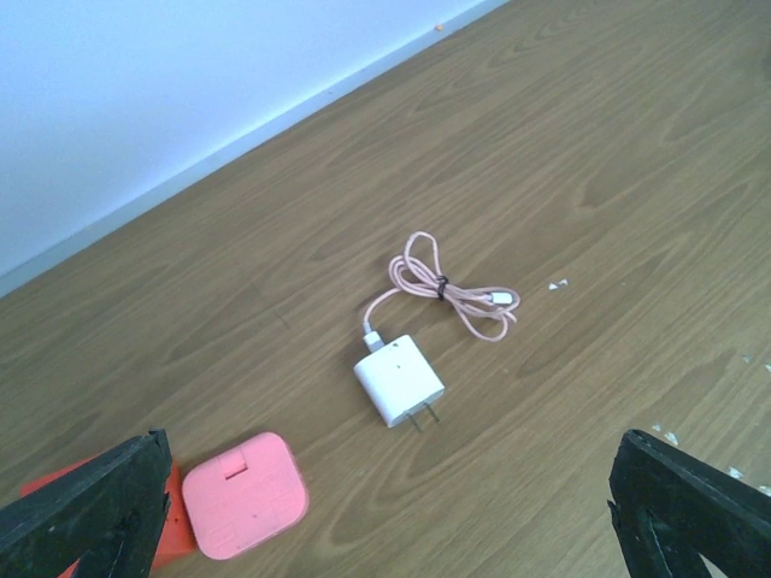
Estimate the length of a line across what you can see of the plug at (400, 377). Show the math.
Physical size ≈ 4.1 cm
Edges: (370, 396), (427, 362)
Apparent size = sqrt((427 - 370)^2 + (396 - 362)^2) = 66 px
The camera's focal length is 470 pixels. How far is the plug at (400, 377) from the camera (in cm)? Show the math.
Depth = focal length * physical size / apparent size = 470 * 4.1 / 66 = 29.2 cm
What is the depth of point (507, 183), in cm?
39.1
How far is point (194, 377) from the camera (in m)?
0.323
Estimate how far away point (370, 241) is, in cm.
36.8
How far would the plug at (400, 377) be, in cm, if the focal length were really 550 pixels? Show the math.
Depth = focal length * physical size / apparent size = 550 * 4.1 / 66 = 34.2 cm
